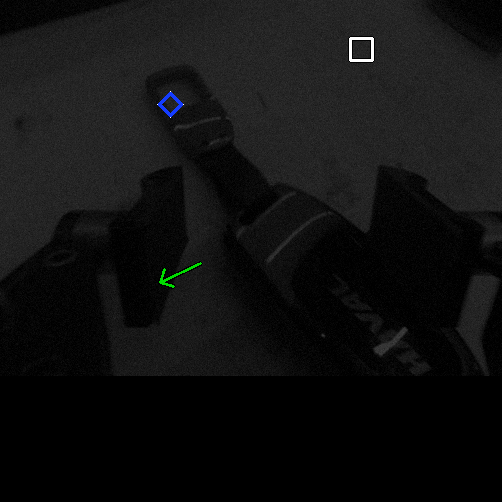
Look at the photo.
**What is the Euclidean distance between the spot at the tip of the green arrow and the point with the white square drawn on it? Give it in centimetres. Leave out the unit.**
15.1

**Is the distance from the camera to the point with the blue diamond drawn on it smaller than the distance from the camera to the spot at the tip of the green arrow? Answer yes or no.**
no

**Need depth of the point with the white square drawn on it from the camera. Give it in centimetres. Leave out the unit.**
17.0

